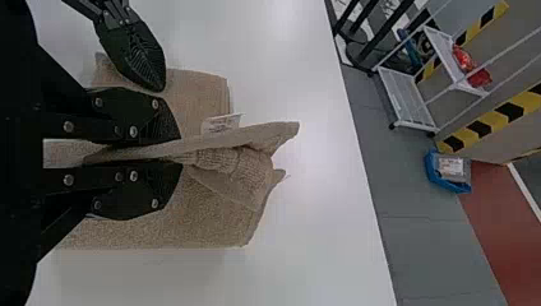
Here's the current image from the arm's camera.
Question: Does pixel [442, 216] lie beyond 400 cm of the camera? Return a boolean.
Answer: False

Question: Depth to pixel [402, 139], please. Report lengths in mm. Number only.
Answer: 1938

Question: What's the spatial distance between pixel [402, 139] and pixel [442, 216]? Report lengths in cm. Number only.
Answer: 55.6

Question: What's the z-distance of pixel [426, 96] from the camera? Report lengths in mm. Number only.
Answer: 2207

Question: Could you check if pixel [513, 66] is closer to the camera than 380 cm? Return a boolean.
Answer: True

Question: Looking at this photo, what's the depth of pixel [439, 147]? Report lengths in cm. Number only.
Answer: 205.1

